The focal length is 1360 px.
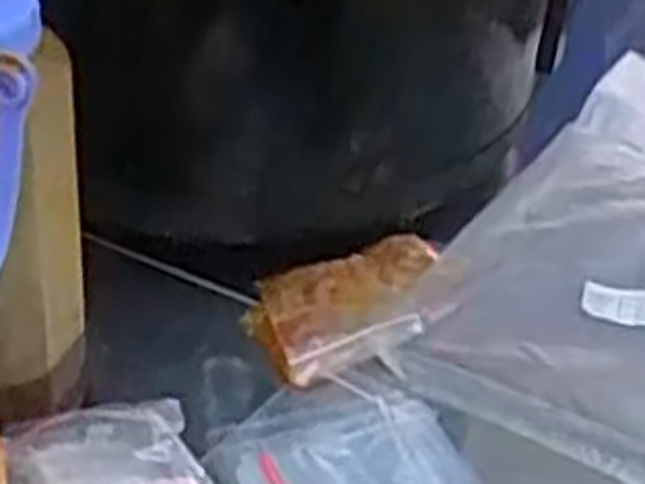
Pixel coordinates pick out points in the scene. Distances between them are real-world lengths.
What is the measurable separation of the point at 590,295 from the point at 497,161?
0.461ft

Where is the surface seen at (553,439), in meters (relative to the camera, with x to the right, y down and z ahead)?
(0.110, 0.095, 0.649)

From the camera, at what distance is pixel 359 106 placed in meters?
0.786

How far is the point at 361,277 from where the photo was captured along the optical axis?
28.33 inches

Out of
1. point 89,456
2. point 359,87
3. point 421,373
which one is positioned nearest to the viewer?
point 89,456

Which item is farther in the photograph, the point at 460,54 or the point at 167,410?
the point at 460,54

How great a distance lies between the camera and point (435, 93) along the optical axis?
31.18 inches

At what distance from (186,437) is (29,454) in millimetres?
72

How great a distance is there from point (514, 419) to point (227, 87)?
0.256 m

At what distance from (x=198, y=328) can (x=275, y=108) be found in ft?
0.483

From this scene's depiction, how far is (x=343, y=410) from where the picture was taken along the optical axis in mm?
652

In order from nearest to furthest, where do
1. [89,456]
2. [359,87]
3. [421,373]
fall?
[89,456], [421,373], [359,87]

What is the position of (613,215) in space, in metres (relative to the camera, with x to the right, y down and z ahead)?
(0.162, -0.015, 0.765)

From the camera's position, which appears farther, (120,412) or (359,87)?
(359,87)

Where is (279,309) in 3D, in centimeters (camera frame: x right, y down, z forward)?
(-2.2, 3.5, 69.8)

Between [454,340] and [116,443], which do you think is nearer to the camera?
[116,443]

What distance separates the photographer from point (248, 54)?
749 millimetres

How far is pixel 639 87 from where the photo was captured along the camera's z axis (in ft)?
2.824

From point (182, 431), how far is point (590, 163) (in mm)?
323

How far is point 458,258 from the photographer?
0.728 meters

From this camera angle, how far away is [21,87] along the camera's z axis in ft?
1.203

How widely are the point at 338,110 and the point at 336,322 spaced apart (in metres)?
0.152

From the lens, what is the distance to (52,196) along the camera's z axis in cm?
57.5
